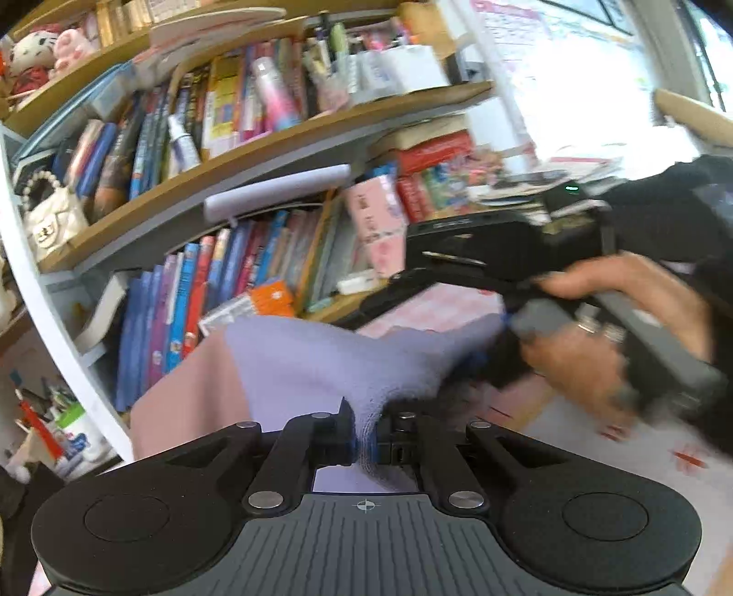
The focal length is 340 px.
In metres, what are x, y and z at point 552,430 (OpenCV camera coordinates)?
(0.126, 0.078, 0.201)

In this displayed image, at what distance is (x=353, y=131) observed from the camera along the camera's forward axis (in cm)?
57.8

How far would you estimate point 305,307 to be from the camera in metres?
0.564

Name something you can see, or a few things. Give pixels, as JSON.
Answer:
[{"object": "lavender cloth", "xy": [321, 362]}, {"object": "crowded bookshelf", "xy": [275, 151]}, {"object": "pink garment", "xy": [193, 394]}]

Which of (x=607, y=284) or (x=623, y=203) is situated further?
(x=623, y=203)

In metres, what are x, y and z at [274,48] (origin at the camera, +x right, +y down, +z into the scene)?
(-0.168, -0.481, 0.459)

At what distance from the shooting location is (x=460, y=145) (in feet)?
2.112

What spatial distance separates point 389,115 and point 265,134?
0.248 m

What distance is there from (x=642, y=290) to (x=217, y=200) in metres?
0.443

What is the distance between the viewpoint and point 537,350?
162mm

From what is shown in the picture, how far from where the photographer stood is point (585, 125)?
108.2 cm

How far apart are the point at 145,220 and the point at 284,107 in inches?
11.70

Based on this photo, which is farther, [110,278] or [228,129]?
[228,129]

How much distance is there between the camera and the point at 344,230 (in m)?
0.575

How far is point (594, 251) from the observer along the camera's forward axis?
0.507ft

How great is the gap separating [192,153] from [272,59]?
0.229 m

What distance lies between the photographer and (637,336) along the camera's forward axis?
0.368 feet

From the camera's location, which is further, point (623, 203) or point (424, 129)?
point (424, 129)
